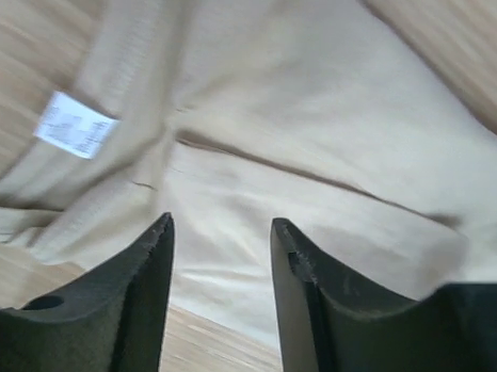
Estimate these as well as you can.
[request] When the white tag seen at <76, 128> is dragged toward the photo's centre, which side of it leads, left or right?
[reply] Right.
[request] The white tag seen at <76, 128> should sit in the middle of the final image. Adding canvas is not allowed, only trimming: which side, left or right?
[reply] Right.
